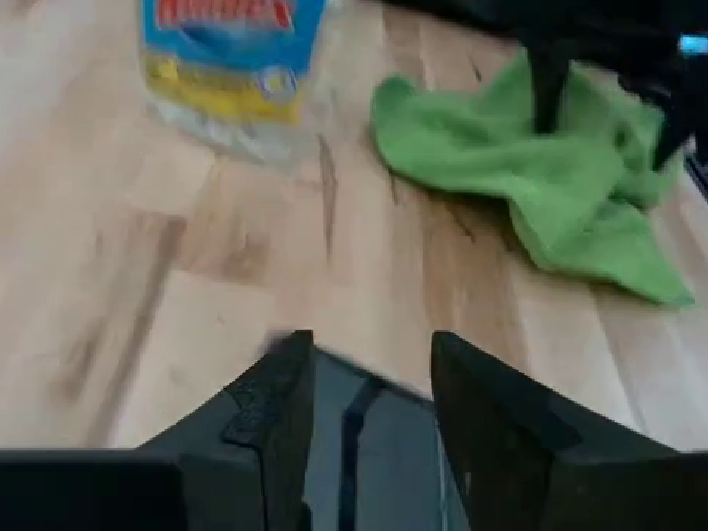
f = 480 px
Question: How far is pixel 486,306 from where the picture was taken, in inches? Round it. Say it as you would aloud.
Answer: ten inches

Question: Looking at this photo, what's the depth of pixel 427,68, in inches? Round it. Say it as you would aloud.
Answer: fifteen inches

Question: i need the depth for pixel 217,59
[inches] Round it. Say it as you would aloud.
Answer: nine inches

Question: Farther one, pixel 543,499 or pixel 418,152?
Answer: pixel 418,152

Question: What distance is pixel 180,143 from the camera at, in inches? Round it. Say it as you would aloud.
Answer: ten inches

